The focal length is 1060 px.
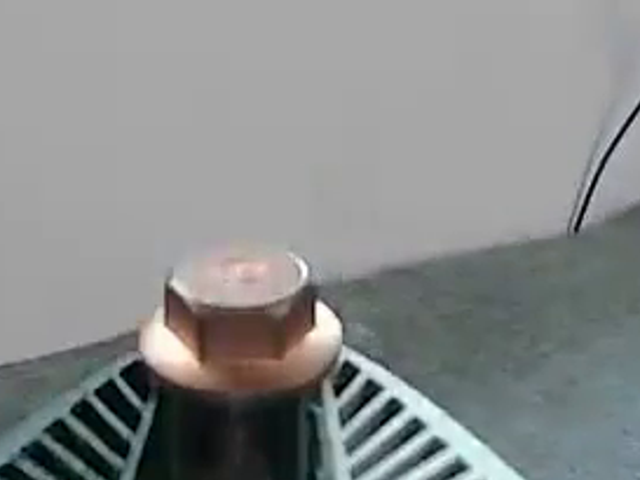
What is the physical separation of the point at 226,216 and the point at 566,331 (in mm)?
211

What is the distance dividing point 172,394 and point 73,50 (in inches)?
13.65

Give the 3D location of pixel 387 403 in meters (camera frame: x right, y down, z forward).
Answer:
(0.007, 0.017, 0.111)

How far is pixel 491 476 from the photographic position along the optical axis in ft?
0.325

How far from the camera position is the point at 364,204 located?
600 mm

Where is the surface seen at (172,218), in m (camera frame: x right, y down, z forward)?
(-0.072, -0.010, 0.513)

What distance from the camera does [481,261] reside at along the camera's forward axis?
2.208 ft

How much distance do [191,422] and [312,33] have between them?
42.0 cm

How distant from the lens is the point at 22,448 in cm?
10.4

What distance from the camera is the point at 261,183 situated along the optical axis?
54.2 cm

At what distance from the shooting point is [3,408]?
45.4 centimetres

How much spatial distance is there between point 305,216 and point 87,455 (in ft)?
1.542

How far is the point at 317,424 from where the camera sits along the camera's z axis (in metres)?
0.109

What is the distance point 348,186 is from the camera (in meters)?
0.584

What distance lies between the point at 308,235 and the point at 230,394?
0.470 metres

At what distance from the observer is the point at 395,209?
619 mm

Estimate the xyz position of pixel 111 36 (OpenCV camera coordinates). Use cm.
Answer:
(-8.9, -8.7, 44.5)

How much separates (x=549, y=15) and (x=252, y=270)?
0.547 meters
